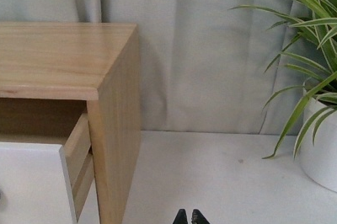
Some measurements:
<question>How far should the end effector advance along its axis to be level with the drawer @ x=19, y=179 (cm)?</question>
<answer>11.8</answer>
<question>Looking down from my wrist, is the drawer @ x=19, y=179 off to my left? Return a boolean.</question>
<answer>true</answer>
